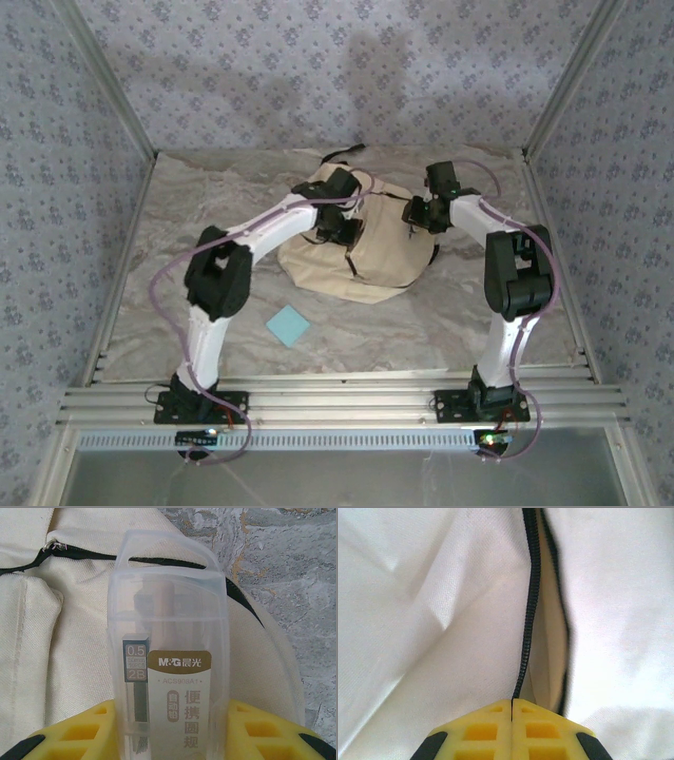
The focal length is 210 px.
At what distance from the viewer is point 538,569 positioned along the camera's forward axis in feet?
0.364

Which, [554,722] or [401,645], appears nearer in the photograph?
[554,722]

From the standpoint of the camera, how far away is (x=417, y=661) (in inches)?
4.31

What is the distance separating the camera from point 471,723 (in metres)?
0.071

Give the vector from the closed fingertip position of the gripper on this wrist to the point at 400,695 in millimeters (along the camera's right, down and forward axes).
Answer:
(-60, -2, 18)

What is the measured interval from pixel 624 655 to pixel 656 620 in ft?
0.106

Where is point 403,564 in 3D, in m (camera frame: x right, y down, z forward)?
(-0.053, -0.035, 0.103)

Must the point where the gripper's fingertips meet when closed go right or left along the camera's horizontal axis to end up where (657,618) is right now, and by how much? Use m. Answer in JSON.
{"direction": "right", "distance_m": 0.098}

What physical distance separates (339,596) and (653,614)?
18.0 cm

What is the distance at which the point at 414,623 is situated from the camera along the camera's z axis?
104 mm

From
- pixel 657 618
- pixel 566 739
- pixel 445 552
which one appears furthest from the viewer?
pixel 657 618

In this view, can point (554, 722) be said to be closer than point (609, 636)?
Yes

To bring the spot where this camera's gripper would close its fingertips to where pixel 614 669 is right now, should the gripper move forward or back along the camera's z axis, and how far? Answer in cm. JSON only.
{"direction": "forward", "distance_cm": 4.2}

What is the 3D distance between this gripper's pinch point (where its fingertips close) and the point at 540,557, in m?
0.079

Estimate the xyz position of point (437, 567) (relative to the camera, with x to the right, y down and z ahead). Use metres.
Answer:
(-0.036, -0.034, 0.104)

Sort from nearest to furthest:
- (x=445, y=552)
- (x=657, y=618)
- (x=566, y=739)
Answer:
(x=566, y=739) < (x=445, y=552) < (x=657, y=618)

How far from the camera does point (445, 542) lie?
10.3cm

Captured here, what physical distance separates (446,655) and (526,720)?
60mm

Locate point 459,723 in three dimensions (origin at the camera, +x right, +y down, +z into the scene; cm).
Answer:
(-1.7, 3.0, 6.9)

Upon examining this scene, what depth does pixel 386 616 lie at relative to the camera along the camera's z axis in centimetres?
10.3

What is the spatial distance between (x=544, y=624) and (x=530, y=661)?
2.3cm

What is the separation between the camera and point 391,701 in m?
0.111

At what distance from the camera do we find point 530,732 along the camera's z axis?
0.238ft

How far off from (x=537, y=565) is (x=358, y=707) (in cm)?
12.0

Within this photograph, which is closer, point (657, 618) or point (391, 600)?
point (391, 600)

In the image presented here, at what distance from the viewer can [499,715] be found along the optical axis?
7.5 centimetres

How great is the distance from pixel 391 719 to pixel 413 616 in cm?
5.9
